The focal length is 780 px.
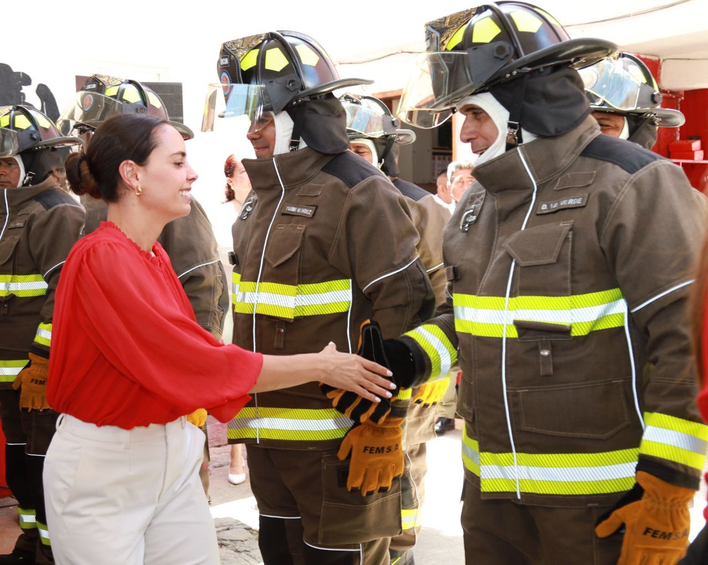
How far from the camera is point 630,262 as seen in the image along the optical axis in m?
1.87

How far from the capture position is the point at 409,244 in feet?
9.05

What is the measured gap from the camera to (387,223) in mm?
2719

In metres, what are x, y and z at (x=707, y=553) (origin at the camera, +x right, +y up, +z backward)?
(0.46, -0.35, -1.00)

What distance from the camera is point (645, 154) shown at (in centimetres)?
200

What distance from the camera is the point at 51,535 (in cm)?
218

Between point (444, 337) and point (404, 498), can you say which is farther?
point (404, 498)

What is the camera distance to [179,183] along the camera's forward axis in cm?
243

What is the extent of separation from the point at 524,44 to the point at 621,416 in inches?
42.9

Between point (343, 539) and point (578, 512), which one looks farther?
point (343, 539)

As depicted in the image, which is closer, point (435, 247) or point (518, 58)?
point (518, 58)

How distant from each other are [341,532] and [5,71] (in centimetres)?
593

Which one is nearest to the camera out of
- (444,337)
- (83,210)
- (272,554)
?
(444,337)

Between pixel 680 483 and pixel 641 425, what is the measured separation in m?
0.25

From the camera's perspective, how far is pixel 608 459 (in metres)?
1.98

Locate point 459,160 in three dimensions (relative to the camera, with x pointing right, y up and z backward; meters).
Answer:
(1.01, 1.16, -7.39)

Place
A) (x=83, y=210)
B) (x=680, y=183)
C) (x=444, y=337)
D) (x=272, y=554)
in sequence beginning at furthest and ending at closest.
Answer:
(x=83, y=210), (x=272, y=554), (x=444, y=337), (x=680, y=183)

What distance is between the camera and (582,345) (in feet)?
6.44

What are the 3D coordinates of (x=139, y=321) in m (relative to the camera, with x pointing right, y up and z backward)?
(-0.58, -0.10, -2.11)

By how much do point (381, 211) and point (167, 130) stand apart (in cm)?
77

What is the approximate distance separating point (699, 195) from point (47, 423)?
3.08 metres

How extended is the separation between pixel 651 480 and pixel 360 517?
1216mm

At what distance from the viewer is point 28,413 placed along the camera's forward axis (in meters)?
3.90
